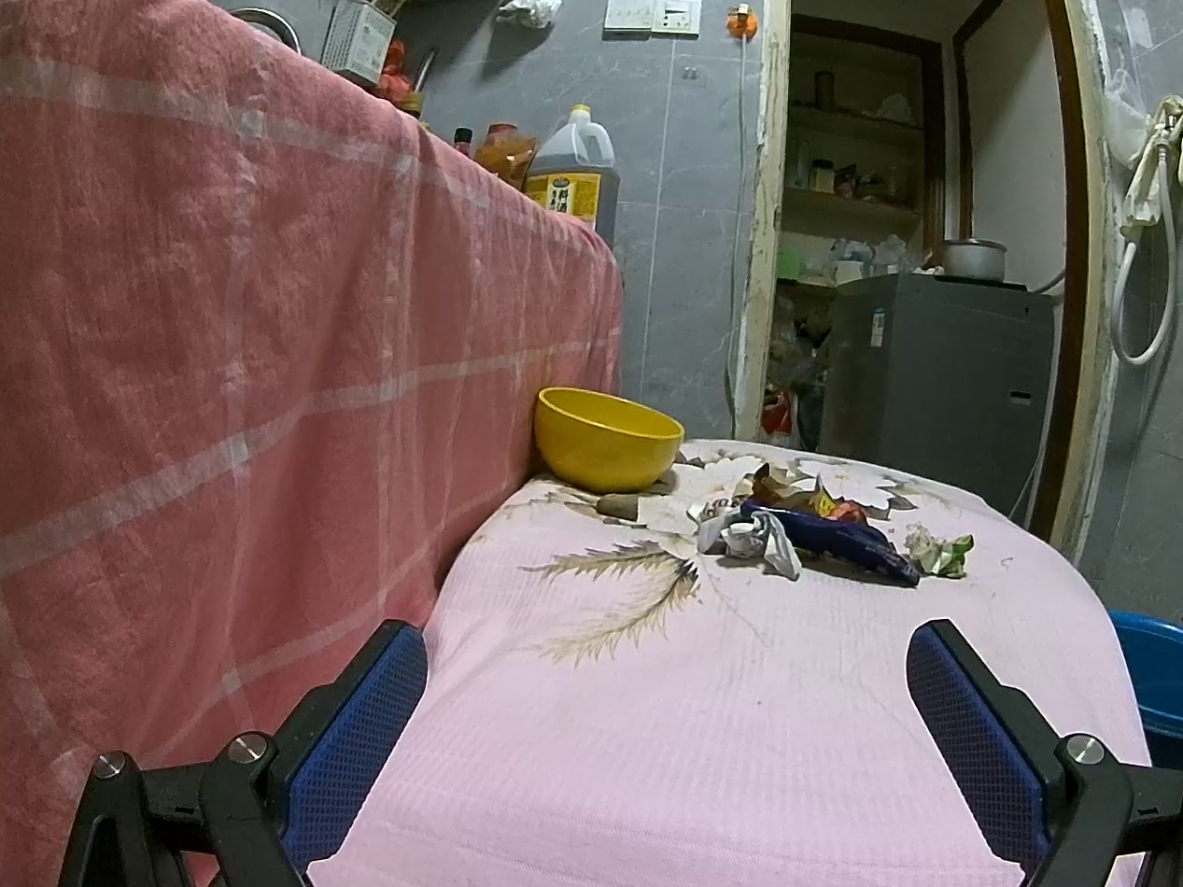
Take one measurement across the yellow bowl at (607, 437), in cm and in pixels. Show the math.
Real size ≈ 12.3 cm
Edges: (533, 422), (671, 465)
Size in pixels = √((671 - 533)² + (465 - 422)²) = 145 px
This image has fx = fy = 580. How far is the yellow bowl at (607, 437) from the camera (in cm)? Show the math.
Distance = focal length × real size / size in pixels = 580 × 12.3 / 145 = 49.2 cm
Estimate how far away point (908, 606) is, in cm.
30.6
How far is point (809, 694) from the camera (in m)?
0.232
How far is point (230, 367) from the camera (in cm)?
14.2
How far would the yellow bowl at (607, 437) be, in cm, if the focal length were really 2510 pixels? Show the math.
Distance = focal length × real size / size in pixels = 2510 × 12.3 / 145 = 212.9 cm
